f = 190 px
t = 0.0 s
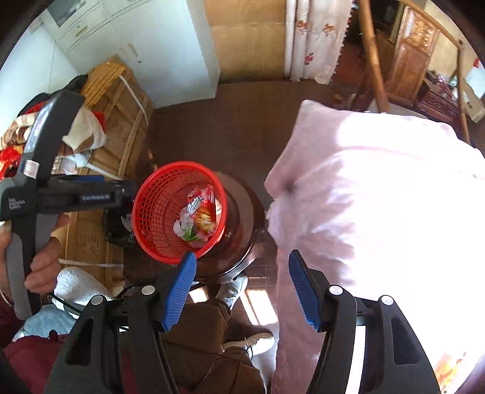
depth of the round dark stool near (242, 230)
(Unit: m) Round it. 0.50
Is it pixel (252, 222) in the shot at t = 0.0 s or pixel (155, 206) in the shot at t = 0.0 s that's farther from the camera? pixel (252, 222) in the shot at t = 0.0 s
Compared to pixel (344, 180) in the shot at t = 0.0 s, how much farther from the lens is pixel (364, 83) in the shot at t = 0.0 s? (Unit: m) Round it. 0.21
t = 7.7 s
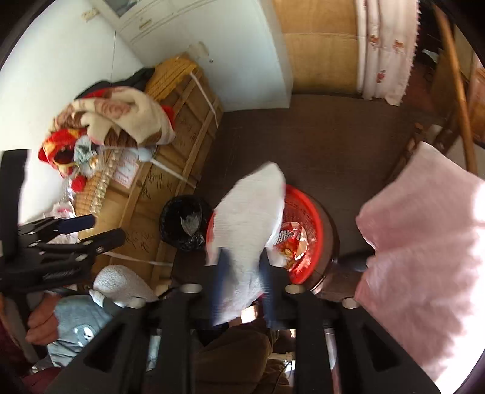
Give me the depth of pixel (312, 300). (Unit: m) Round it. 0.07
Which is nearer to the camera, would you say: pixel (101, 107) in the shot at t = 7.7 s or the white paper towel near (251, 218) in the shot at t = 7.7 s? white paper towel near (251, 218) in the shot at t = 7.7 s
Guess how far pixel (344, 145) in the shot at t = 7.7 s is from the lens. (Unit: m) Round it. 0.92
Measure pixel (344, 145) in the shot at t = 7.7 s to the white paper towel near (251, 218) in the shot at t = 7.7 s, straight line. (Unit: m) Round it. 1.05
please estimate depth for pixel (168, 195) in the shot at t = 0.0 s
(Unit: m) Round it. 0.42
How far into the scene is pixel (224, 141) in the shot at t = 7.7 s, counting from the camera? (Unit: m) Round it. 1.16
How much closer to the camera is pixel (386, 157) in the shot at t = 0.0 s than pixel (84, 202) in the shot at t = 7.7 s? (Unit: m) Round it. 0.33
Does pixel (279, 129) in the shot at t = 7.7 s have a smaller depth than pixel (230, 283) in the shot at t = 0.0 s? no
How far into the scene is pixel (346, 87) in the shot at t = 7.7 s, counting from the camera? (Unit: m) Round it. 1.09
